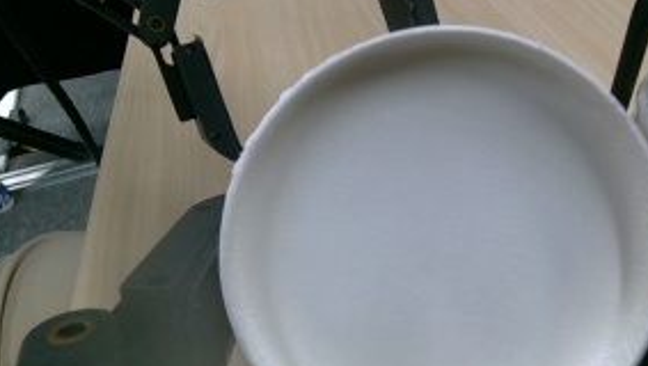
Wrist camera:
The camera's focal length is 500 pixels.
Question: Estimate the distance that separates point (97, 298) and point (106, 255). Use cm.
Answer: It comes to 2.7cm.

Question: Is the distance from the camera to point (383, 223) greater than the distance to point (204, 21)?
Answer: Nope

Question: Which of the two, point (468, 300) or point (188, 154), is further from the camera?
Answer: The farther one is point (188, 154).

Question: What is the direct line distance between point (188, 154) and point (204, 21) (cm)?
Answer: Roughly 18.5cm in a straight line.

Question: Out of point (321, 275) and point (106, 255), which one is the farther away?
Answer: I think point (106, 255).

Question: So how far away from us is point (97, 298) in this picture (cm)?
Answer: Looks like 23.9cm.

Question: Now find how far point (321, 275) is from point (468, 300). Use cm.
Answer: That's roughly 2.2cm.

